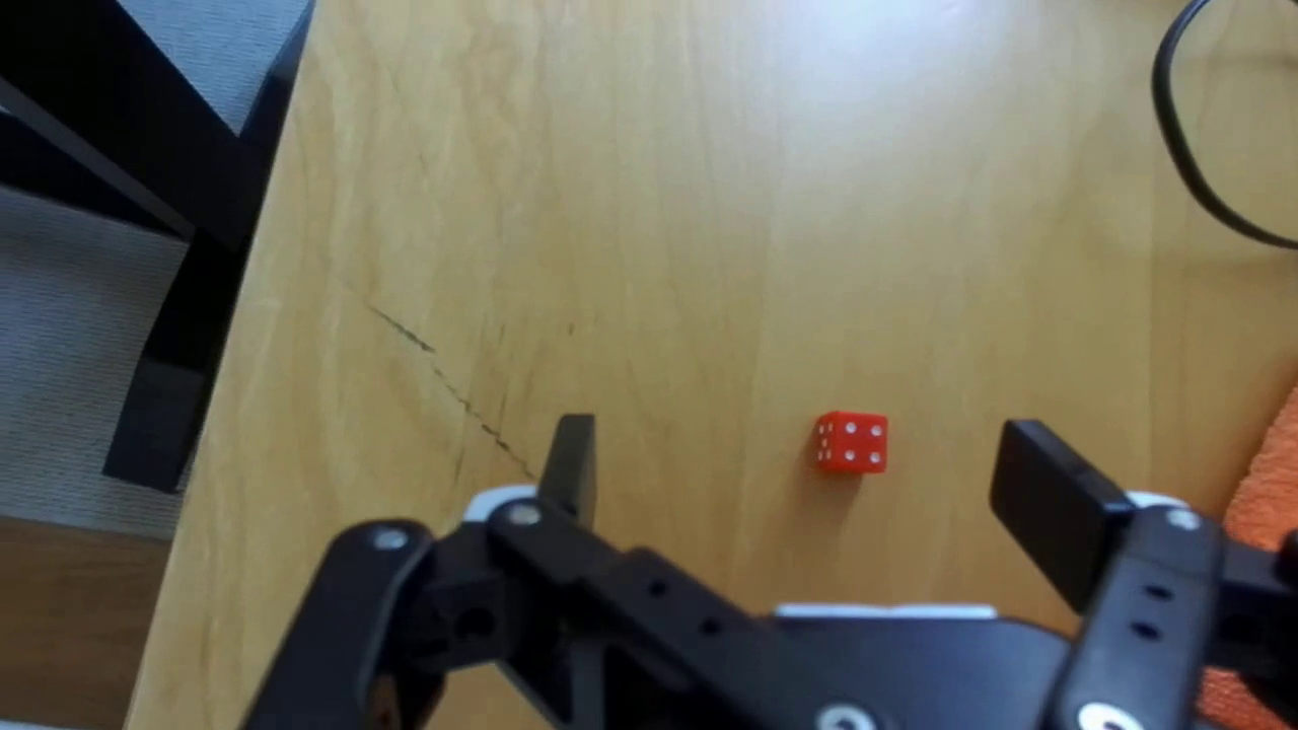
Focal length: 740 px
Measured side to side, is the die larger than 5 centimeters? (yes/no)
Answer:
no
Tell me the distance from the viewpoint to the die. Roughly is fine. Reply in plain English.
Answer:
Estimated at 20 centimeters.
